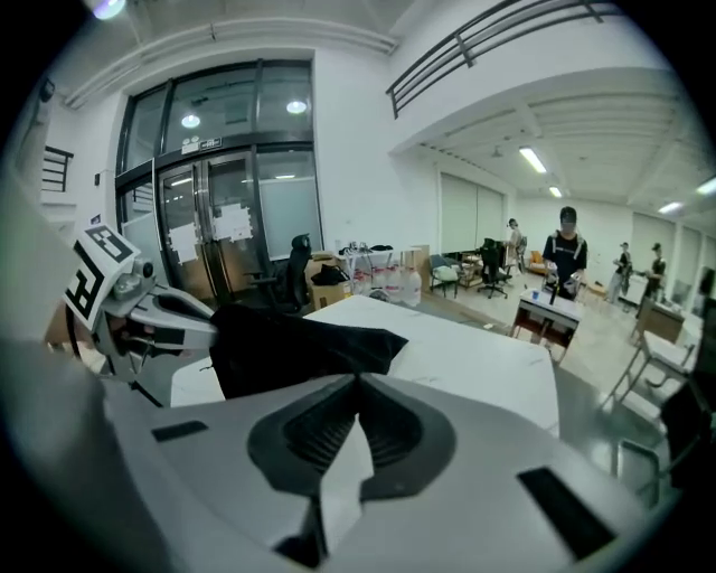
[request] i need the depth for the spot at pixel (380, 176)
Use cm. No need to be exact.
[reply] 243
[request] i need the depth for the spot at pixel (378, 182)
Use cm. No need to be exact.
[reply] 246
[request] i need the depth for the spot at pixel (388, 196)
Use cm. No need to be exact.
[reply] 259
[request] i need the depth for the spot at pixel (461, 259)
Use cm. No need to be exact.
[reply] 396
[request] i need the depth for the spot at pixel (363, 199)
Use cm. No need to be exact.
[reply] 245
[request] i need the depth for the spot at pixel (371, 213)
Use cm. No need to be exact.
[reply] 257
